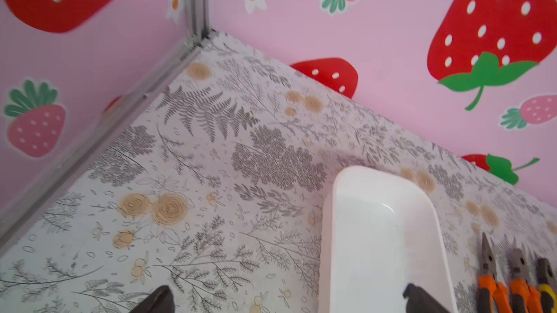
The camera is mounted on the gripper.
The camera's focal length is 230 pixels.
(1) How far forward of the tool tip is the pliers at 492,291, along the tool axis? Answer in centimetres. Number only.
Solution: 16
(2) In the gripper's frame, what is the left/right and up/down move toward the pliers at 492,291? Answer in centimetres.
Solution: right by 29, down by 22
